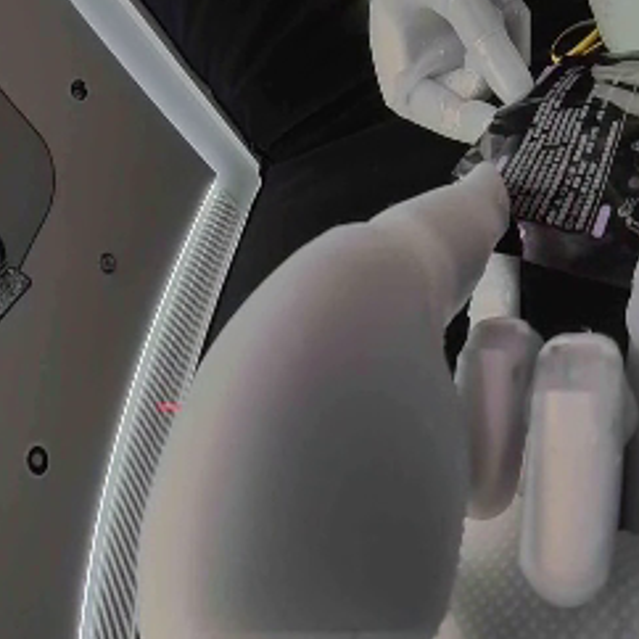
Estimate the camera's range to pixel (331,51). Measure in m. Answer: about 1.31m
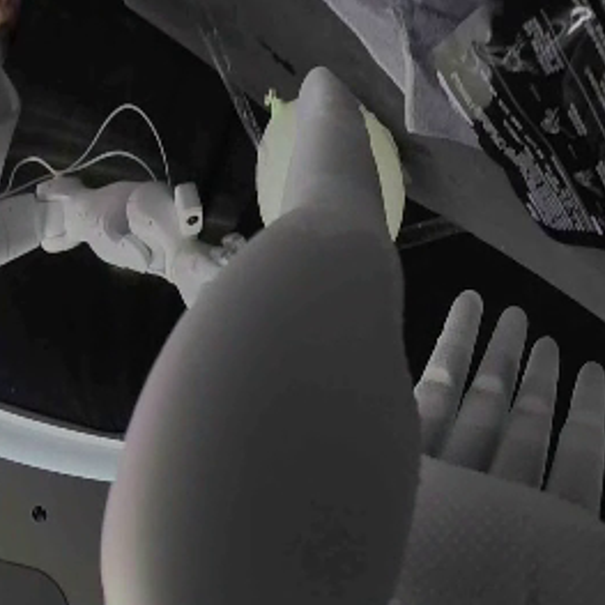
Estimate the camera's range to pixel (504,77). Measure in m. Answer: about 0.10m
